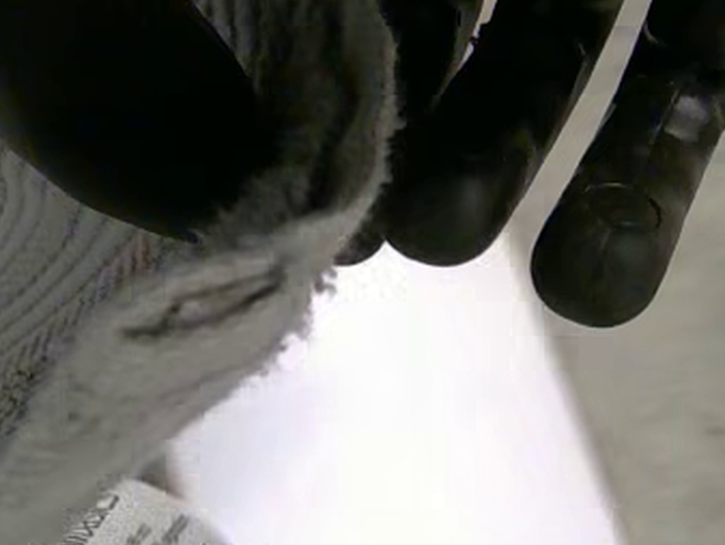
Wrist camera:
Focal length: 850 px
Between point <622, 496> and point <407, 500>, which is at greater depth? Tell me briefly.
The more distant is point <622, 496>.
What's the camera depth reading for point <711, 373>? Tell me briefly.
Somewhere near 25.8 in.
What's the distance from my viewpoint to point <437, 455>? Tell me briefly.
That's 21.4 in.
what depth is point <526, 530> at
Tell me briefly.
23.4 in.
